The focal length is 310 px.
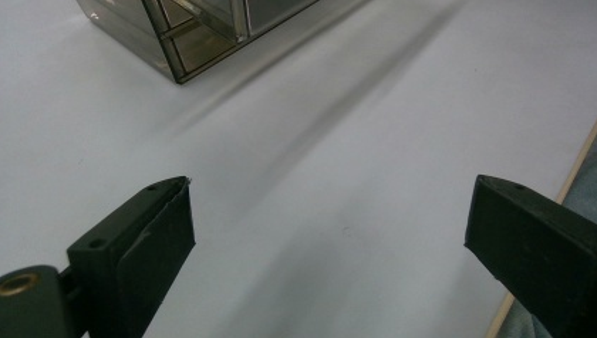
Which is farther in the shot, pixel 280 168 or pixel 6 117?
pixel 6 117

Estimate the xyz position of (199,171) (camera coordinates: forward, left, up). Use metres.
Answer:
(0.180, 0.058, -0.001)

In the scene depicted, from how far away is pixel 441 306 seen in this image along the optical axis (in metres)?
0.14

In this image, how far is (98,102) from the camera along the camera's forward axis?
210 mm

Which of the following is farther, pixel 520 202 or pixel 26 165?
pixel 26 165

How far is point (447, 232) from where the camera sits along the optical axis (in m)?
0.16

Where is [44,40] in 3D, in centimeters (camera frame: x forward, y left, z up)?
(24.8, 20.6, 10.4)

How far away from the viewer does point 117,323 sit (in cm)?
6.3

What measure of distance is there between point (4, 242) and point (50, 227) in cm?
2.1

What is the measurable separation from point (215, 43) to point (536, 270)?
220mm

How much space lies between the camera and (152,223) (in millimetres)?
74

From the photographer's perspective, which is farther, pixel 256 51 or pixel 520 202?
pixel 256 51

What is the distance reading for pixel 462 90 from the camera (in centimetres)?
21.5

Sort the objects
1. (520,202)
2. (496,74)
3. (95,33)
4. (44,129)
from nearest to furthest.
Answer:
(520,202) → (44,129) → (496,74) → (95,33)

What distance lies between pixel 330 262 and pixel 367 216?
32 mm

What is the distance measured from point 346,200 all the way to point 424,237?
0.04m

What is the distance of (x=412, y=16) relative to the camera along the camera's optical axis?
0.27 metres

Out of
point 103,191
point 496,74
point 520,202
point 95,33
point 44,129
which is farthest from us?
point 95,33

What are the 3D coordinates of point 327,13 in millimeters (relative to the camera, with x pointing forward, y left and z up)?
(267, -25, 135)

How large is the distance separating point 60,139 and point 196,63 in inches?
3.92

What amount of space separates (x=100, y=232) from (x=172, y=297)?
9.0 centimetres

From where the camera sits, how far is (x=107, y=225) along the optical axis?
0.07 metres

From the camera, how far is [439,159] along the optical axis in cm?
18.3
